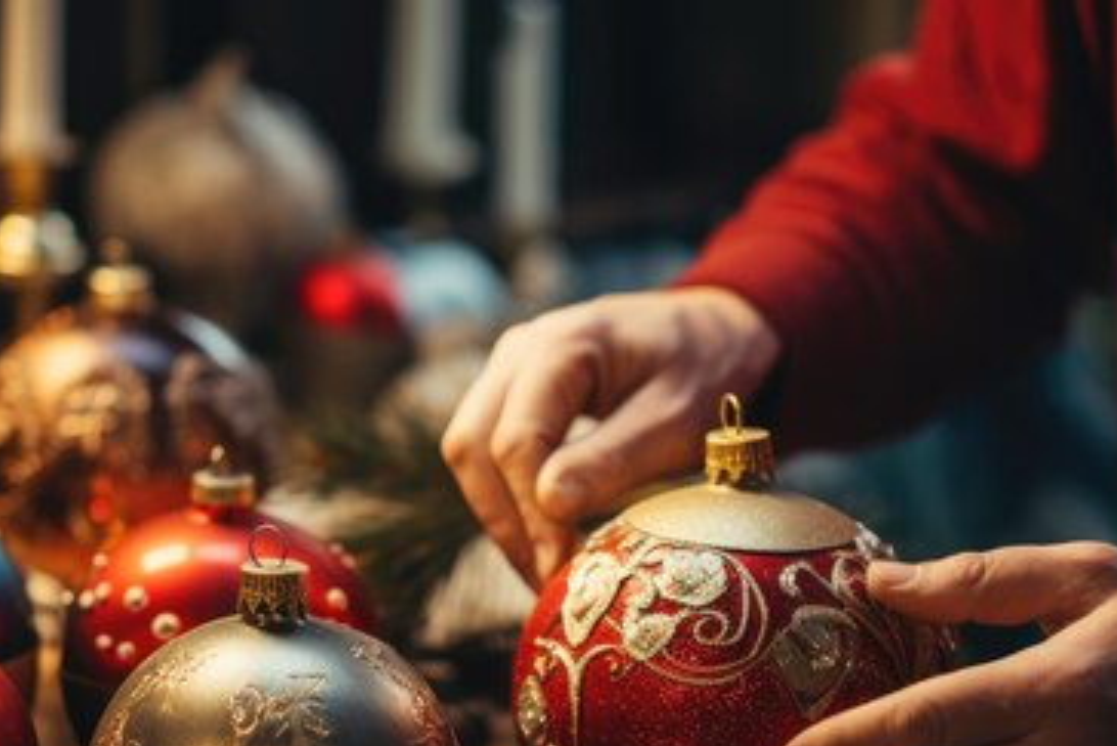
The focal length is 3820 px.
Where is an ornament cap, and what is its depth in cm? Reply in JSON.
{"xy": [741, 498], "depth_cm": 130.3}
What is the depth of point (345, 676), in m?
1.214
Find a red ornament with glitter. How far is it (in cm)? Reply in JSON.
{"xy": [701, 667], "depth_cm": 125.2}
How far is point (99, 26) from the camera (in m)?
2.340
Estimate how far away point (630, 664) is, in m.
1.261
